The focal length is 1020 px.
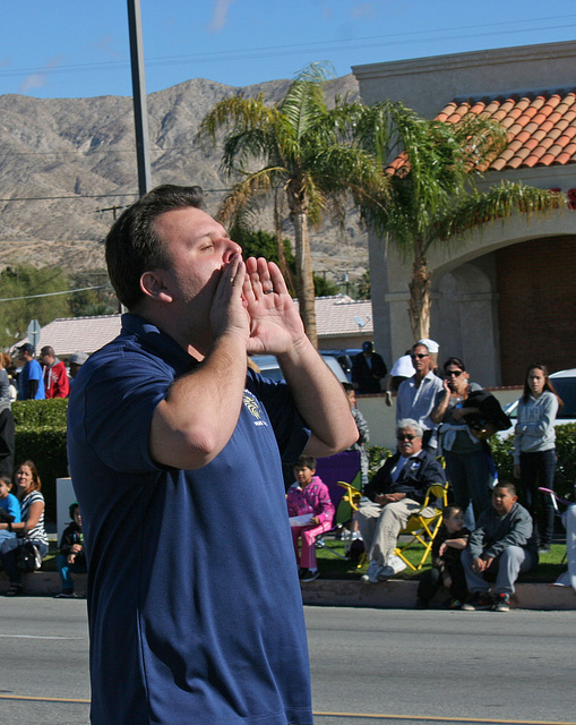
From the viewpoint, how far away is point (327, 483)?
12.2 metres

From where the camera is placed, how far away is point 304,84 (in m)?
20.0

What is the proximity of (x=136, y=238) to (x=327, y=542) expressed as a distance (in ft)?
35.9

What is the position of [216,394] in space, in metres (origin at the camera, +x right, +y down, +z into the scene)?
(-0.15, 0.07, 2.12)

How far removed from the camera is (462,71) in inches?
908

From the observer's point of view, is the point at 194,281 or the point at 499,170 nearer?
the point at 194,281

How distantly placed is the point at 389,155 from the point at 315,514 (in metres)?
12.9

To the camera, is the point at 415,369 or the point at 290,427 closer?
the point at 290,427

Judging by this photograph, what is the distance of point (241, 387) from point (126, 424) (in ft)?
0.85

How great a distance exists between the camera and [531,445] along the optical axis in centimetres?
1091

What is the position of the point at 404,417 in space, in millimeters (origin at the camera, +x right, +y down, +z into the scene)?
(1327, 625, 11656)

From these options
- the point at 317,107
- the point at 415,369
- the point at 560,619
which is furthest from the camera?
the point at 317,107

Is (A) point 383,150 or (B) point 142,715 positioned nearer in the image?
(B) point 142,715

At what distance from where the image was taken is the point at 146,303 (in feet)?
8.02

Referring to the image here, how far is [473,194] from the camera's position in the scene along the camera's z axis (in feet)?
66.4

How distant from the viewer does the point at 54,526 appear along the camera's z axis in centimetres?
1524

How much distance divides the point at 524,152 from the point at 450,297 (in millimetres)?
4030

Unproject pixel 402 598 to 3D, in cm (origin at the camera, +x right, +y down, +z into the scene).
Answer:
(113, 232, 1008)

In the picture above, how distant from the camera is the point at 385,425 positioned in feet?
62.6

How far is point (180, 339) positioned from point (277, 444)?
1.32ft

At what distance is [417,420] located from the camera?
1146 centimetres

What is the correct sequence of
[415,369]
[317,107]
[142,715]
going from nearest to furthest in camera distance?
[142,715], [415,369], [317,107]

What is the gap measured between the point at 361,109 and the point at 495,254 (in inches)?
201
